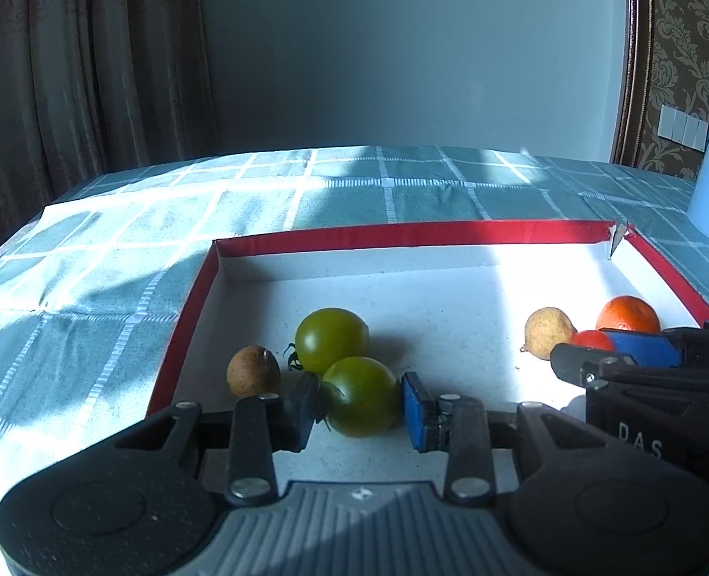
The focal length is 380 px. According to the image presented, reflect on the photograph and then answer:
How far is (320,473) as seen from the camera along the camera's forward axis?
5.59 inches

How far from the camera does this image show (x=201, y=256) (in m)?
0.281

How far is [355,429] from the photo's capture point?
0.134 m

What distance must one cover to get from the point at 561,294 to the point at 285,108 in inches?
40.70

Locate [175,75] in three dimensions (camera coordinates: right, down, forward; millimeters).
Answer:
(-539, -635, 902)

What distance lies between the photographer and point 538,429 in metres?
0.077

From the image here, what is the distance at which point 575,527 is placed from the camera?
43 millimetres

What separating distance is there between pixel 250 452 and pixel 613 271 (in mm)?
297

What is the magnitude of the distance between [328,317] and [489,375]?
8.9 centimetres

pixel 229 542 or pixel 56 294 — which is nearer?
pixel 229 542

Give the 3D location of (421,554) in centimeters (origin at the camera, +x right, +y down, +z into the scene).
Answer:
(1.0, 3.9, 4.5)

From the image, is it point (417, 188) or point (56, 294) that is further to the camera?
point (417, 188)

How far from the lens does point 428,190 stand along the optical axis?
0.376 meters

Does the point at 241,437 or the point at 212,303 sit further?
the point at 212,303

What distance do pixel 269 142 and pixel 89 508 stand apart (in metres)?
1.198

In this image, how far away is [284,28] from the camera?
2.914ft

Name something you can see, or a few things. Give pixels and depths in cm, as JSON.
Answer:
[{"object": "green tomato", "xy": [364, 394], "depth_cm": 13.3}, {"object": "red-rimmed tray", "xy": [423, 230], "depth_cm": 24.6}]

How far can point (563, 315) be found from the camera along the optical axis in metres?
0.184
